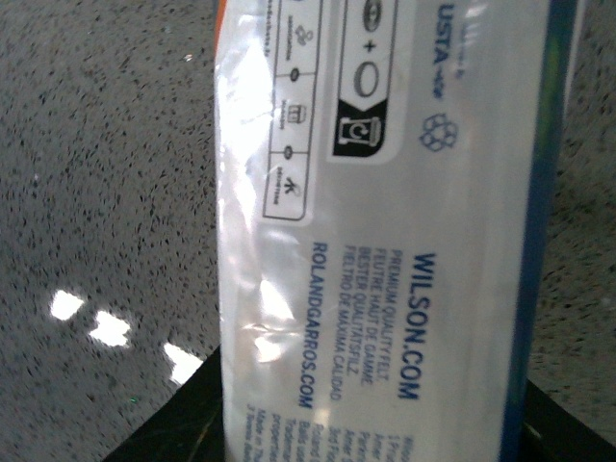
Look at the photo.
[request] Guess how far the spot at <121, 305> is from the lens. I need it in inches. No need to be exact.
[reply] The spot at <121, 305> sits 7in from the camera.
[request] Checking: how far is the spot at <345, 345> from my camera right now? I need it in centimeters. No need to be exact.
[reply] In this image, the depth of the spot at <345, 345> is roughly 6cm.
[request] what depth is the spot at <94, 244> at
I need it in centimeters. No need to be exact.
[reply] The spot at <94, 244> lies at roughly 17cm from the camera.
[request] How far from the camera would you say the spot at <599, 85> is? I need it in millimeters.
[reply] The estimated depth of the spot at <599, 85> from the camera is 127mm.
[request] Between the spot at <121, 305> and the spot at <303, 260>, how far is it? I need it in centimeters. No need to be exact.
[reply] The actual distance between the spot at <303, 260> and the spot at <121, 305> is close to 14cm.
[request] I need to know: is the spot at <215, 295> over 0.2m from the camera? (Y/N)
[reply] N
